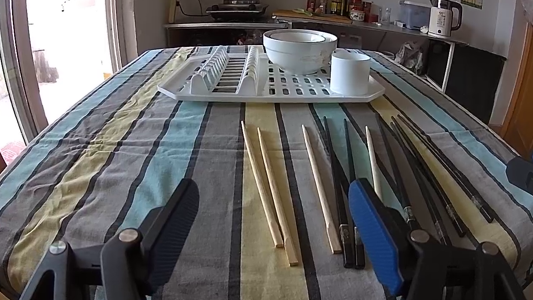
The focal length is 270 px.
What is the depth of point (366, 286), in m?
0.142
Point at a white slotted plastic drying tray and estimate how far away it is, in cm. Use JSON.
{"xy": [220, 76], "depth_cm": 50.1}
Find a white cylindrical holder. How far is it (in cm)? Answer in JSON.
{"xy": [348, 66], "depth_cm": 40.0}
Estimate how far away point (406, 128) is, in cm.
35.0
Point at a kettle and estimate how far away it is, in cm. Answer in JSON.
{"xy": [442, 26], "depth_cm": 122.6}
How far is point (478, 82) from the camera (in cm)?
153.9
